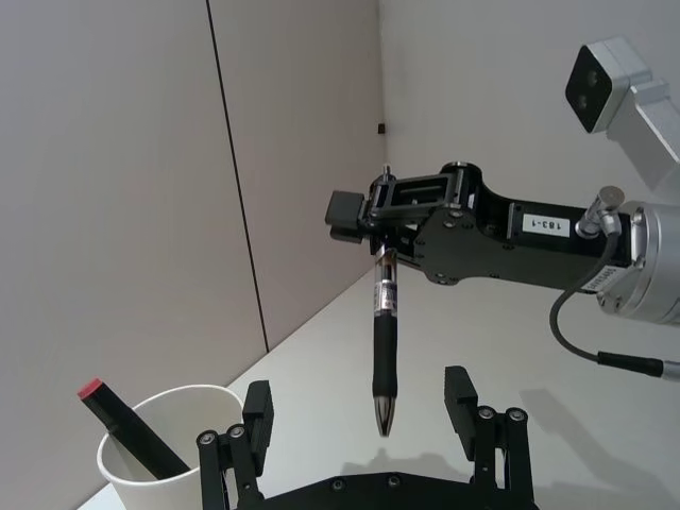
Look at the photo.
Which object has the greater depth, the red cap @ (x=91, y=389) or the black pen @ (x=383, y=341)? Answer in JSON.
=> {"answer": "red cap"}
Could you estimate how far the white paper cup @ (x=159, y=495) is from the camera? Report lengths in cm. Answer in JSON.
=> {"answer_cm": 23.4}
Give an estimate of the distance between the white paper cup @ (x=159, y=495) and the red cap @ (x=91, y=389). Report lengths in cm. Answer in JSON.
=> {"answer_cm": 8.1}
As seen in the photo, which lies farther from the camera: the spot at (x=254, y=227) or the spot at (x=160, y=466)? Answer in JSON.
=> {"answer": "spot at (x=254, y=227)"}
